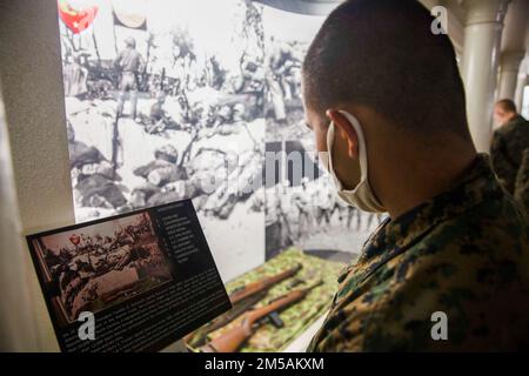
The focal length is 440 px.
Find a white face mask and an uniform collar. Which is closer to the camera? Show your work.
White face mask: at (361, 172), depth: about 54.4 cm
Uniform collar: at (427, 217), depth: about 48.9 cm
Depths: 48.9 < 54.4
Closer: uniform collar
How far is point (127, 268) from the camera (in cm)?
60.5
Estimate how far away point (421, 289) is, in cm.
44.4
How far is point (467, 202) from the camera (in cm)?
47.6
